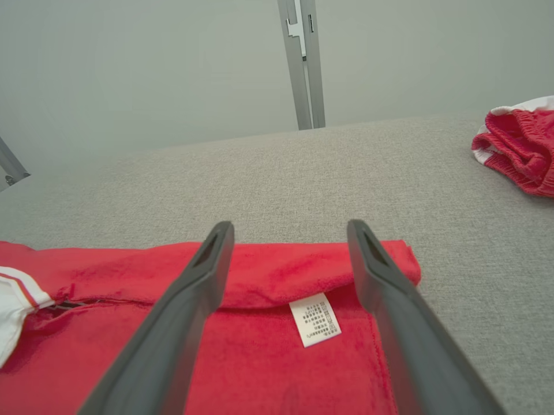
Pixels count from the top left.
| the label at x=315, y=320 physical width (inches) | 1.0 |
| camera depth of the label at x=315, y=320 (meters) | 0.188 |
